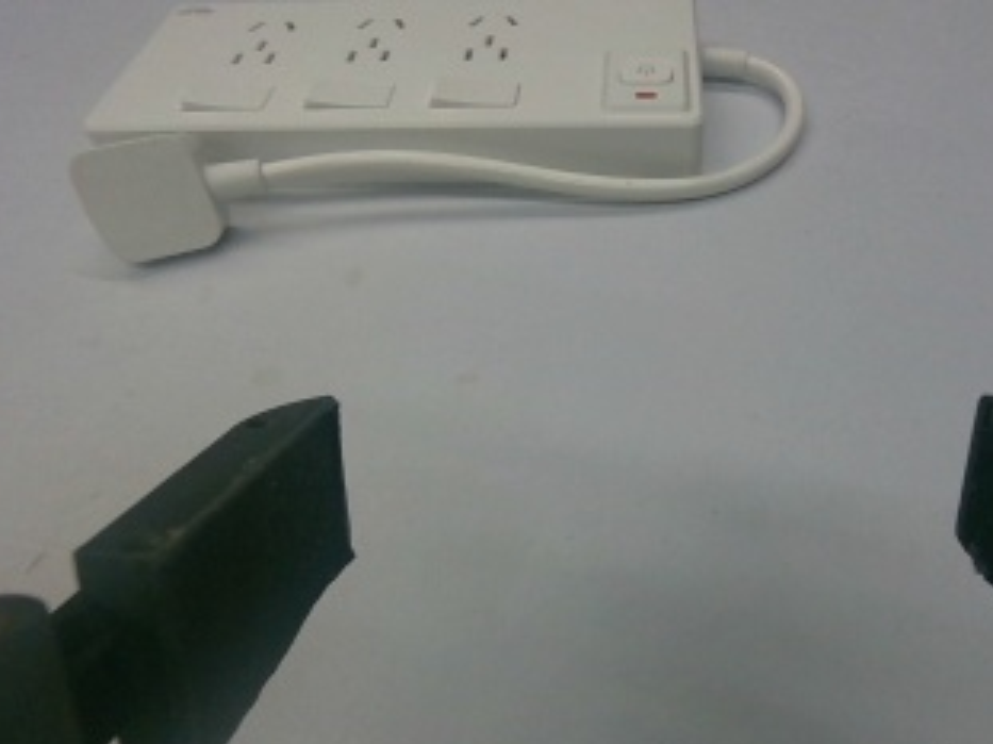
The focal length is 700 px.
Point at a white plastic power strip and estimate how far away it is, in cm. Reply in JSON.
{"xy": [525, 94], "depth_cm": 23.4}
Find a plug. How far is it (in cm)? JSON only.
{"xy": [151, 209], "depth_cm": 21.8}
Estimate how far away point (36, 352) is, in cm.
21.0
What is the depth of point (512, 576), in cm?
16.3
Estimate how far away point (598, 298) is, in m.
0.212
